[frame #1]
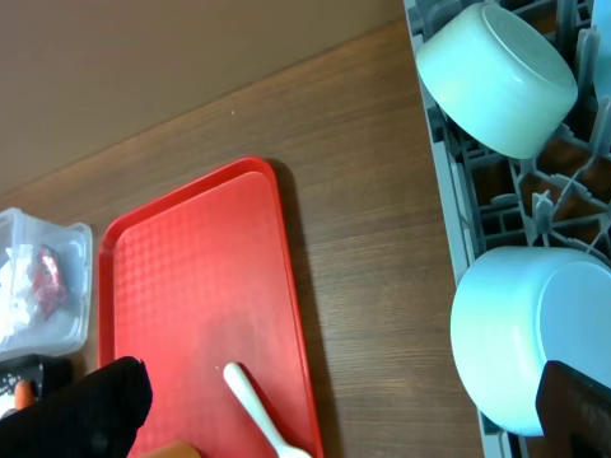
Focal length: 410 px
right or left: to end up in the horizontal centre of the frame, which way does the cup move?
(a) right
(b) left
(b) left
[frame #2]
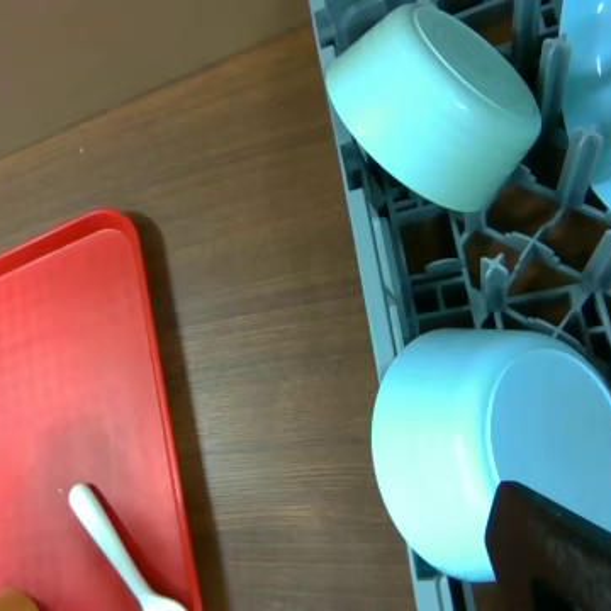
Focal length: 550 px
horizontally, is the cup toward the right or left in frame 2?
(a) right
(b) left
(a) right
